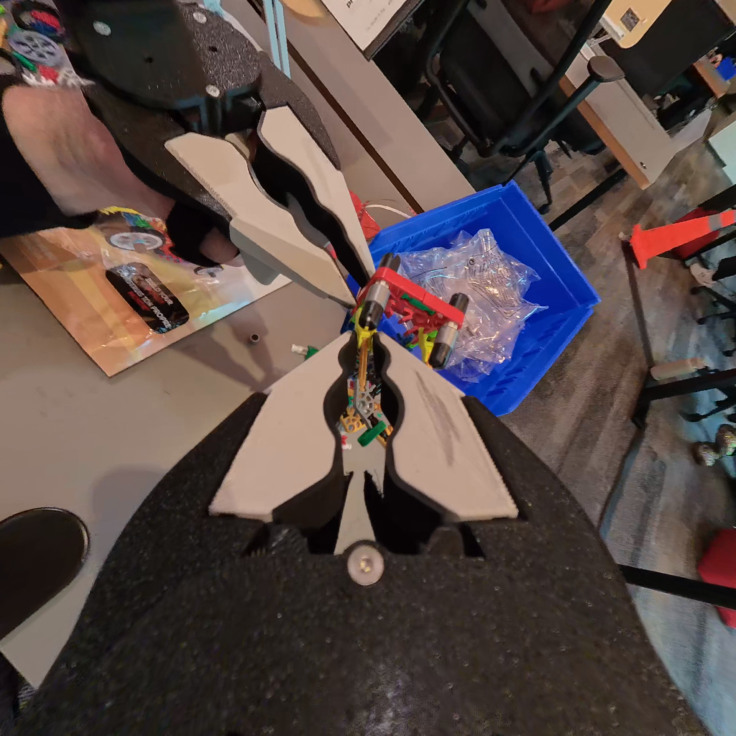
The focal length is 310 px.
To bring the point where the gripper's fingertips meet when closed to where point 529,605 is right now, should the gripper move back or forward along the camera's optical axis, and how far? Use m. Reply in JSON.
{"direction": "back", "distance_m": 0.106}

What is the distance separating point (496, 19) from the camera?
1.033m

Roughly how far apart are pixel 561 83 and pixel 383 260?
1.634m

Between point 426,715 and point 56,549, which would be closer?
point 426,715

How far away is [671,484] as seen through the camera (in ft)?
5.804

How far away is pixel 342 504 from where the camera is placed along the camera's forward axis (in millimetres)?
296

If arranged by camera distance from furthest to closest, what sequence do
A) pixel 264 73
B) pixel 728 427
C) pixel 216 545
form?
pixel 728 427 > pixel 264 73 > pixel 216 545

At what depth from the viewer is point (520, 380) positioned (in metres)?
0.338

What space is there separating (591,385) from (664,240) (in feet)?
5.568

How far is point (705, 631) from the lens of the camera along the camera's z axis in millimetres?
1488

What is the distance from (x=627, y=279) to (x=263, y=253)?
10.322 feet

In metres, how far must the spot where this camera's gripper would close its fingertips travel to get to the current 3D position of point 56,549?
0.258

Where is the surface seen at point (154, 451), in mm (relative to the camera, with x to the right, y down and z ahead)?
(-174, 68, 252)

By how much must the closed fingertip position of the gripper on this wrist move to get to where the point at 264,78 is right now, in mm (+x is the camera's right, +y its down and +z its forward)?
(-52, -129, 1)

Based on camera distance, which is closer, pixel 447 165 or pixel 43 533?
pixel 43 533

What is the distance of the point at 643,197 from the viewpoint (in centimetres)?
321.7

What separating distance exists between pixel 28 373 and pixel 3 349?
0.98 inches

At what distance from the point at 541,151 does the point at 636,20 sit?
0.733 m

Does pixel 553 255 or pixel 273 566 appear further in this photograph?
pixel 553 255

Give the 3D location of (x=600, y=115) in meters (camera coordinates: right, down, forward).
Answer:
(0.887, -0.963, 1.178)

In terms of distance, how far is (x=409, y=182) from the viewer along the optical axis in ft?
1.649

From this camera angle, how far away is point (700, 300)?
9.553 feet

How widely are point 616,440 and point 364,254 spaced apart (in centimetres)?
211.6

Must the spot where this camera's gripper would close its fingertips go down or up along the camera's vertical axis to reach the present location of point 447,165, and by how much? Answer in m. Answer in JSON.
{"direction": "up", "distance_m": 0.356}

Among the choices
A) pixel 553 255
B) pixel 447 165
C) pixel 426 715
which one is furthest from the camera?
pixel 447 165

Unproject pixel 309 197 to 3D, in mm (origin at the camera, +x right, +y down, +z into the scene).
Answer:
(-28, -83, 150)

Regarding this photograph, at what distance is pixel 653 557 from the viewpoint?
1.508 m
